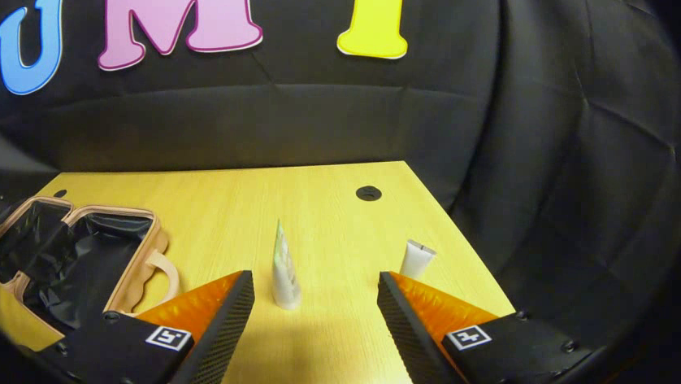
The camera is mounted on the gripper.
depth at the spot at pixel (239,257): 0.389 m
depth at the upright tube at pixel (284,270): 0.251 m
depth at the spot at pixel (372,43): 0.457 m
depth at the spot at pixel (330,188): 0.587 m
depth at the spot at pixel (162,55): 0.352 m
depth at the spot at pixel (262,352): 0.250 m
